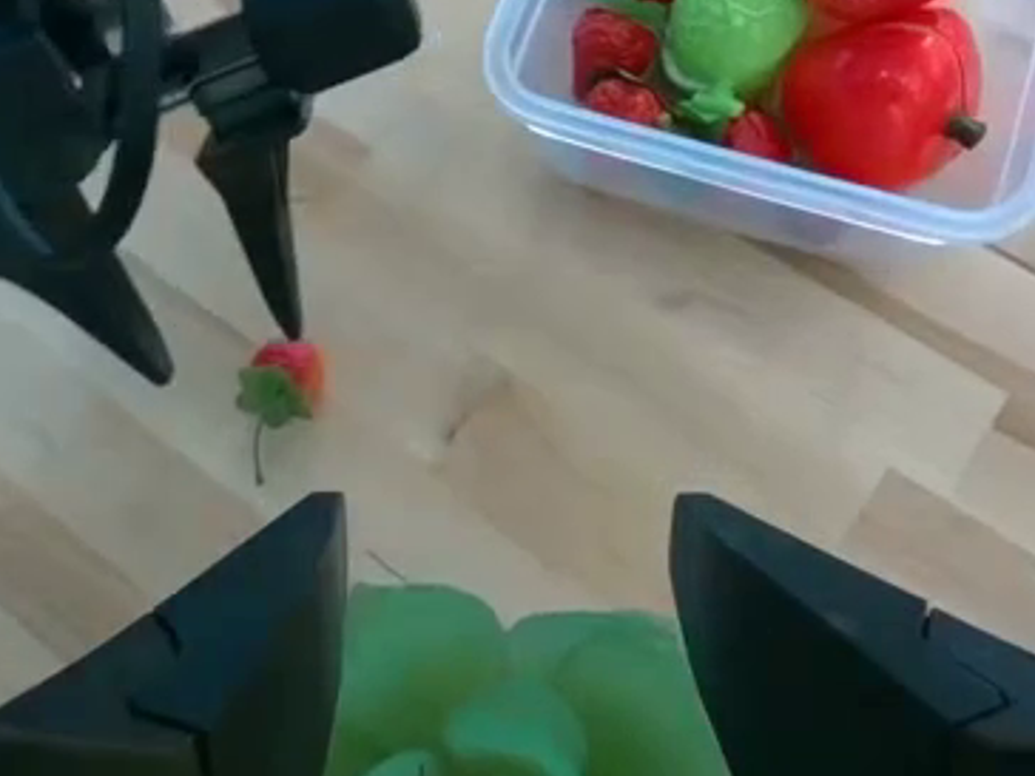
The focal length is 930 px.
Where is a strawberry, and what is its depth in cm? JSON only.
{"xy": [609, 41], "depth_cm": 32.6}
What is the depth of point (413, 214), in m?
0.35
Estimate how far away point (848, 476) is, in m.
0.30
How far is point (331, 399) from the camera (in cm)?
32.6
